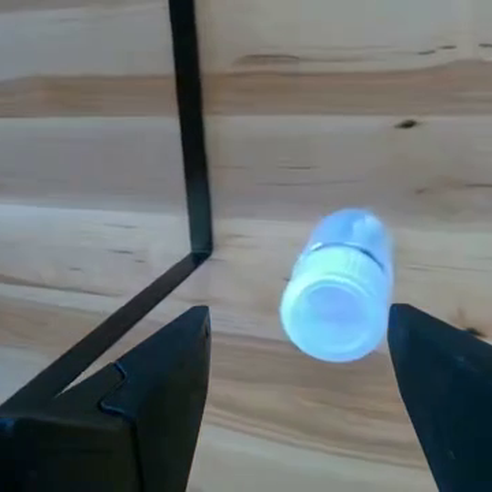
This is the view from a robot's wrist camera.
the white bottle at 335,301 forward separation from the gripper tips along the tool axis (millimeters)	17
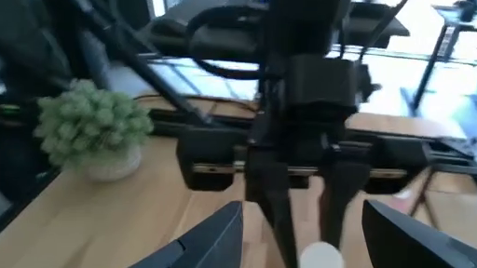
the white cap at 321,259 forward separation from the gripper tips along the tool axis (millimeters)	49
